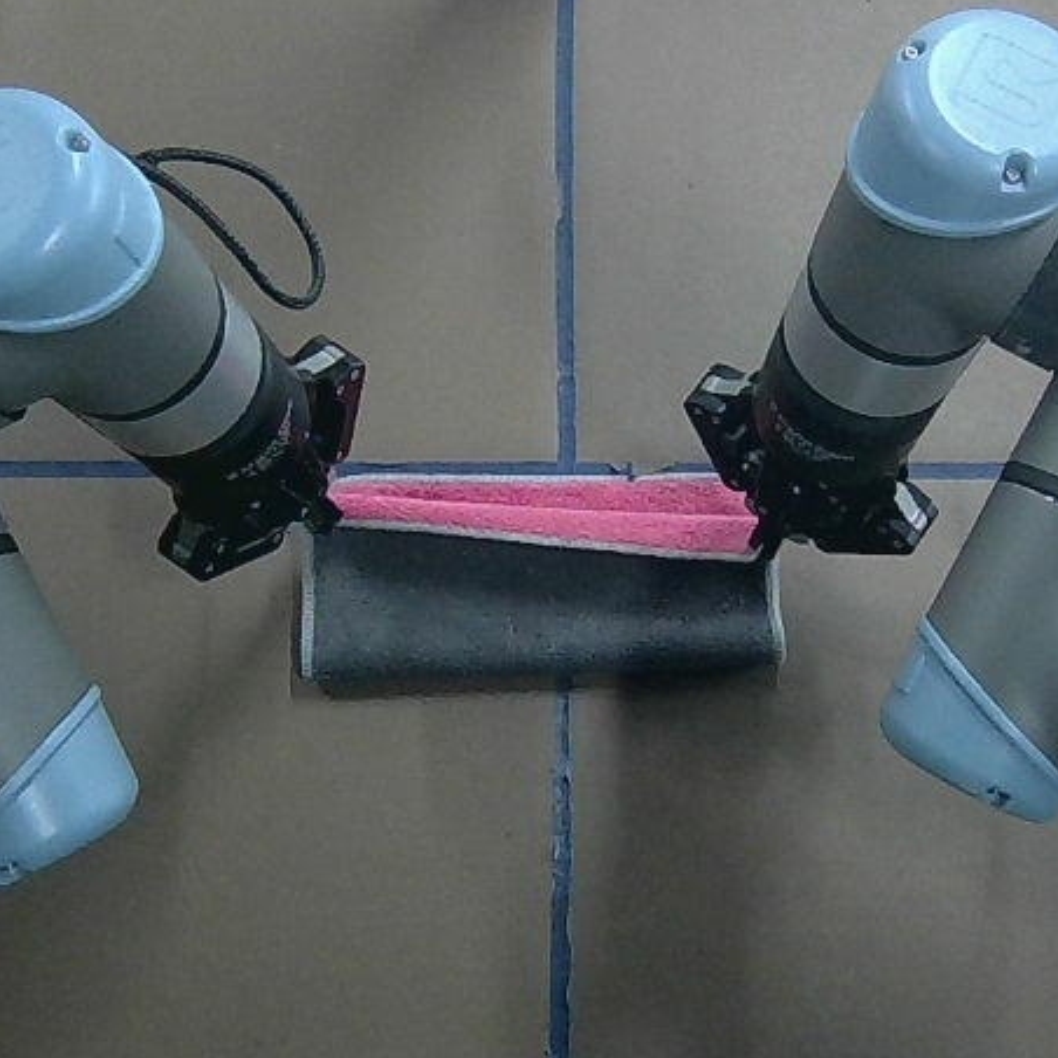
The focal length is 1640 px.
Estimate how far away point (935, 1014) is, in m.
0.79
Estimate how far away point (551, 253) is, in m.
0.94
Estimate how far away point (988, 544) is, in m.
0.57
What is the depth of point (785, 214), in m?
0.96
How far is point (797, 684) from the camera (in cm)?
85.5
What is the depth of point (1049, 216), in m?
0.54
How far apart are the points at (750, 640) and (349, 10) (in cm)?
48.5
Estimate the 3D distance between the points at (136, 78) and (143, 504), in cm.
28.3
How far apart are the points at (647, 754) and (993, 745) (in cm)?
30.0
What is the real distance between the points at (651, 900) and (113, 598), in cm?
32.5
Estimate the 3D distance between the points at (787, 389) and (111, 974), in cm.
42.9
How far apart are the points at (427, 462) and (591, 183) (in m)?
0.21
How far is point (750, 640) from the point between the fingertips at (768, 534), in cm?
5.5
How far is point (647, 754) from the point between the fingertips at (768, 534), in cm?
12.9
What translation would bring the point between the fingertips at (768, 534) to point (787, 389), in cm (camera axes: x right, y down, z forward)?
-0.9, -4.6, -16.7
